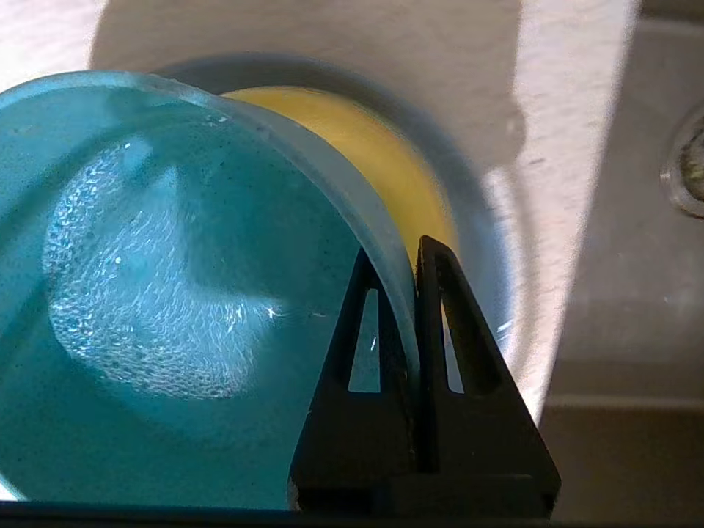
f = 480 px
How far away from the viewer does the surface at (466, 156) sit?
Roughly 19.7 centimeters.
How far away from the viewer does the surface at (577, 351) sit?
Roughly 49.5 centimeters.
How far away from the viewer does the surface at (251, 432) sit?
Roughly 17.4 centimeters.
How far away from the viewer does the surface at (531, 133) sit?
Roughly 19.8 centimeters.
